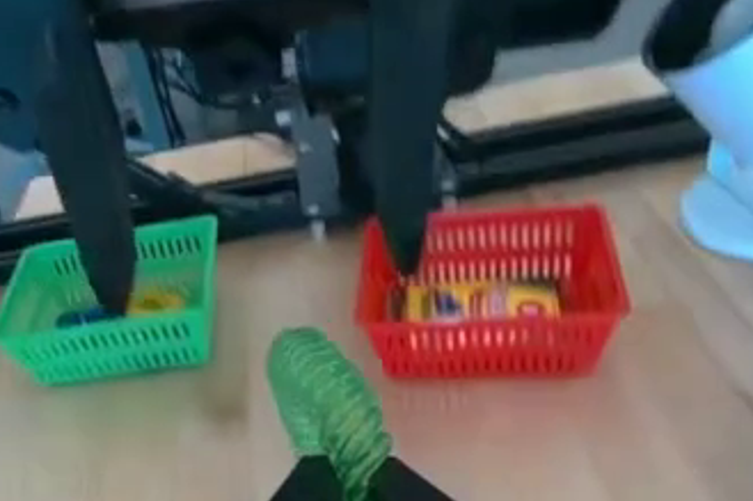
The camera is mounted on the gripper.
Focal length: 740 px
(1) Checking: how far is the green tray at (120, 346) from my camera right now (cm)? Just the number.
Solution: 50.0
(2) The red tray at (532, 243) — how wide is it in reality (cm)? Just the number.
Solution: 15.5
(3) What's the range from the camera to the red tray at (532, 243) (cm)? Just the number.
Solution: 50.0
